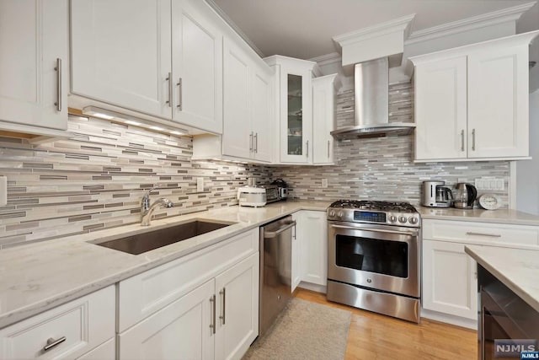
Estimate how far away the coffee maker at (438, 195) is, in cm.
216.2
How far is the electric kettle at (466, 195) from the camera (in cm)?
207.6
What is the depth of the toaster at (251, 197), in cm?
221.5
